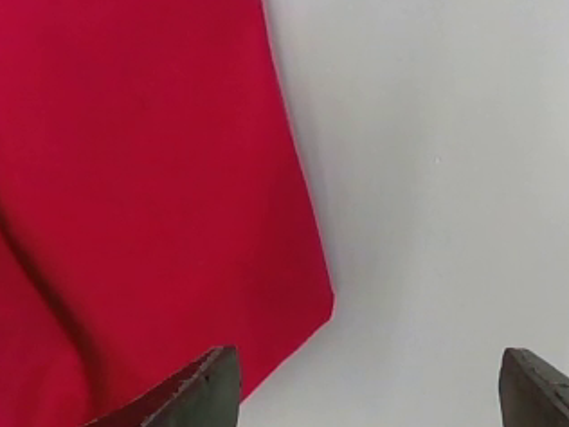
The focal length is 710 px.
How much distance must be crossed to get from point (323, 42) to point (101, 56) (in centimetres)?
7.9

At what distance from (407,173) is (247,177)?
0.06 m

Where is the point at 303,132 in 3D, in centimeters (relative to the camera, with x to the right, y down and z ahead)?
(0.8, -3.0, 26.8)

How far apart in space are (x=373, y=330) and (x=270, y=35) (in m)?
0.12

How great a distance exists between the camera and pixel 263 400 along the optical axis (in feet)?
0.87

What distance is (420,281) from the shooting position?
0.26 m

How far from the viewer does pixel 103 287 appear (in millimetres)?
264

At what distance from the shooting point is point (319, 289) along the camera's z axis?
10.25 inches

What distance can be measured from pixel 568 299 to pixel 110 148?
0.18 metres

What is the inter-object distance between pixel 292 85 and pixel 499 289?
108 mm

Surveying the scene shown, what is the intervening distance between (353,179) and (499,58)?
0.231ft

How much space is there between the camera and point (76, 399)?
25.3cm

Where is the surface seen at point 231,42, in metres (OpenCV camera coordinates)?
(-0.018, -0.060, 0.260)

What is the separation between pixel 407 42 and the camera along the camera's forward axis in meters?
0.27

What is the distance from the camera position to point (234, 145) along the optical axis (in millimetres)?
261

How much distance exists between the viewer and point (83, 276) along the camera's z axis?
26.5cm

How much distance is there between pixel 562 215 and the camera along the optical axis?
25.6 cm

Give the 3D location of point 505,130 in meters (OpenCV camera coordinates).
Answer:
(0.083, -0.031, 0.259)
